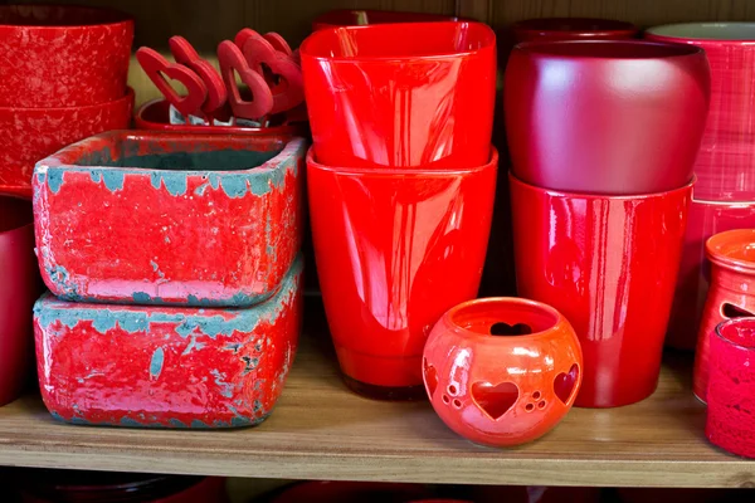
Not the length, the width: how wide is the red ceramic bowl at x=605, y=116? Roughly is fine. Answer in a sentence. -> It's about 13 centimetres across.
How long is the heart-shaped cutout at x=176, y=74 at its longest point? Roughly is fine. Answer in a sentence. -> It's about 6 centimetres long.
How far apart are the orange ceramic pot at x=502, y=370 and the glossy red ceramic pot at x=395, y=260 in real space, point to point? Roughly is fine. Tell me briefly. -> Around 12 centimetres, point to point.
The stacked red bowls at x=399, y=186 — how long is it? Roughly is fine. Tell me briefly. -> Looks like 25 centimetres.
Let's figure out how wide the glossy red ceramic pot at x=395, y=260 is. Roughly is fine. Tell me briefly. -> Looks like 11 centimetres.
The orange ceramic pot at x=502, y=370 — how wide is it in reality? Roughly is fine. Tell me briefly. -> Around 10 centimetres across.
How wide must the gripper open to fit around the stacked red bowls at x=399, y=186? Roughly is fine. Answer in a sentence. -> My estimate is 12 centimetres.
